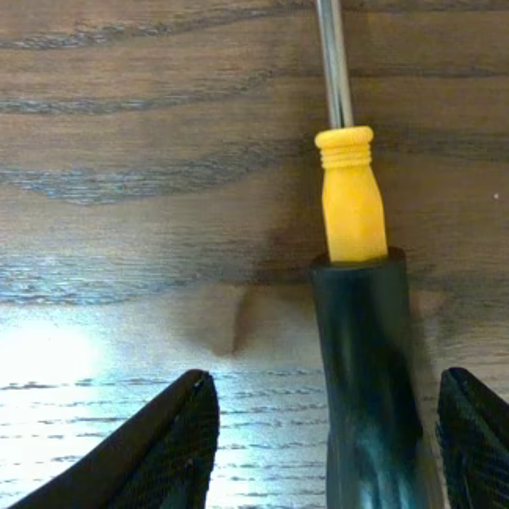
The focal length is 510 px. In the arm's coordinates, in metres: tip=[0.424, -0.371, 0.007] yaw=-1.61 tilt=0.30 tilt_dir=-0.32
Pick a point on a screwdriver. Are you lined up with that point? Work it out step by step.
Screwdriver: pixel (380, 468)
Going straight down, the gripper lands at: (312, 377)
Offset right in the picture ≈ 0.011 m
Offset up in the picture ≈ -0.010 m
Picture right, in the arm's axes = (cos(yaw), sin(yaw)) = (cos(-1.61), sin(-1.61)) = (-0.039, -0.999)
Picture up, in the arm's axes = (-sin(yaw), cos(yaw)) = (0.999, -0.039)
Move = offset right × picture right + offset up × picture up = 0.011 × (-0.039, -0.999) + (-0.010) × (0.999, -0.039) = (-0.010, -0.011) m
Target = tip + move = (0.424, -0.371) + (-0.010, -0.011) = (0.414, -0.382) m
Distance to move = √((-0.010)² + (-0.011)²) = 0.015 m
Lined up (within 0.02 m)? 0.015 < 0.02, so yes
